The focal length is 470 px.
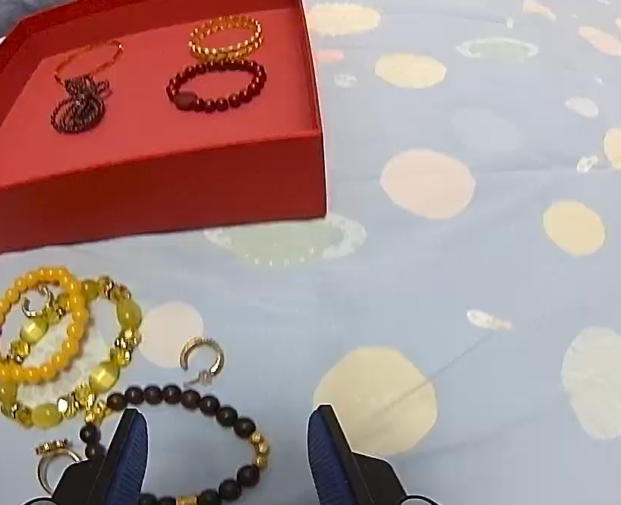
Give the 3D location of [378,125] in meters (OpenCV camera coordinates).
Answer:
(0.040, -0.072, 0.261)

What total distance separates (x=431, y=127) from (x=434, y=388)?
0.152m

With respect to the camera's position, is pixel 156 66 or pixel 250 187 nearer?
pixel 250 187

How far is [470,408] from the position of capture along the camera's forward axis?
163 mm

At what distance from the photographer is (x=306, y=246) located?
0.695 ft

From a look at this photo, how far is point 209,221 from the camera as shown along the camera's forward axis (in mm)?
216

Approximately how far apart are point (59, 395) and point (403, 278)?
15.7cm

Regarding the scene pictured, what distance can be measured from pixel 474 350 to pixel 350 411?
56 millimetres

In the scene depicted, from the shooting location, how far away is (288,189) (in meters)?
0.202

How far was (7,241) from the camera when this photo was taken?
0.214m

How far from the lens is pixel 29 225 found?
8.05 inches

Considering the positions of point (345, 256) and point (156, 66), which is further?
point (156, 66)

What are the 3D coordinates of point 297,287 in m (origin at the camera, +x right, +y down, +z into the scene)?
(-0.006, 0.015, 0.199)

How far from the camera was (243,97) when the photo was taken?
0.277 m

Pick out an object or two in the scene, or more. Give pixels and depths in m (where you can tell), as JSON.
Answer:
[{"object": "dark bead bracelet", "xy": [193, 449]}, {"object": "yellow bead bracelet", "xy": [34, 330]}, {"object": "yellow-green bracelet", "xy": [102, 373]}, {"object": "red tray", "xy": [118, 213], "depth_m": 0.205}]

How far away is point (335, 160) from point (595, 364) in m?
0.160

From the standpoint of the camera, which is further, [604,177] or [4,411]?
[604,177]

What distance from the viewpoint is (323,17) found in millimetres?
350
